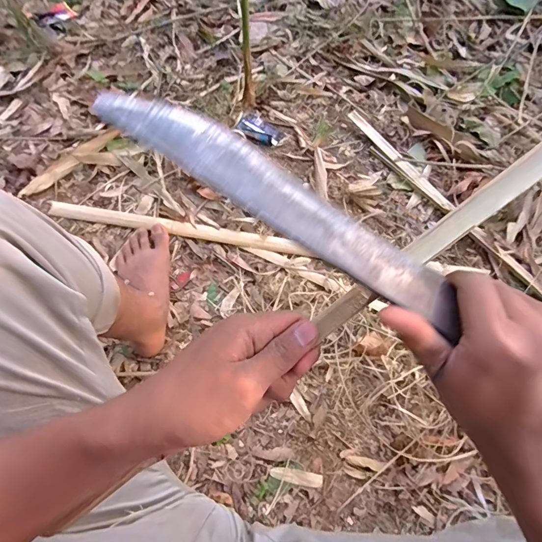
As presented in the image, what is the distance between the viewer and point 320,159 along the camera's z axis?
0.834 meters

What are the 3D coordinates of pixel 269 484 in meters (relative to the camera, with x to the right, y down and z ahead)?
(-0.003, 0.322, 0.578)

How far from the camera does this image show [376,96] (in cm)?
99.5

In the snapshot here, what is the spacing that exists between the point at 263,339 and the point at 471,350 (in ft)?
0.390

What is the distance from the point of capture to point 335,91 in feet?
3.245

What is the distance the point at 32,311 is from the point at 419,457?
0.600 meters

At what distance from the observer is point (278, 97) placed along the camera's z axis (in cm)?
94.6

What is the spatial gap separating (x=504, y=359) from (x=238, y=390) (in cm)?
14.2

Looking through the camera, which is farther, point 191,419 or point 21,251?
point 21,251

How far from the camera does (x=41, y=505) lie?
0.240 metres

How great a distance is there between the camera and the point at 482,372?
8.21 inches

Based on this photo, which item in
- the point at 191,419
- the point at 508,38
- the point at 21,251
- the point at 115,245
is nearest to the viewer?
the point at 191,419

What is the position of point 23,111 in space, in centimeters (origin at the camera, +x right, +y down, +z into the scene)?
(-56.3, -36.2, 87.3)

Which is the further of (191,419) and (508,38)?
(508,38)

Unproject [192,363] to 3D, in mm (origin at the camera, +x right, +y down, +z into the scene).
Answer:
(-46, 54, 224)

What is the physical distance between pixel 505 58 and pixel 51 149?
1174 mm

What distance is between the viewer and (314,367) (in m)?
0.686

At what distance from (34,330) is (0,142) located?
0.730 m

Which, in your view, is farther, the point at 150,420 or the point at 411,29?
the point at 411,29

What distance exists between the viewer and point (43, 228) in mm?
361

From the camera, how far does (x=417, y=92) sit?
984mm

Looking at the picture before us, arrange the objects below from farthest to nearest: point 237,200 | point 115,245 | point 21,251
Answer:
point 115,245, point 21,251, point 237,200

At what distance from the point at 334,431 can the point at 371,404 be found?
0.080 m
